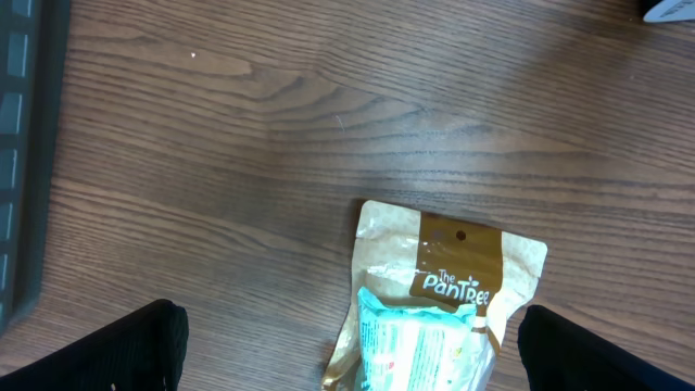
Prompt: Please estimate the fingertips' distance from the packet at pixel [432, 261].
Response: Roughly 16.0 cm.

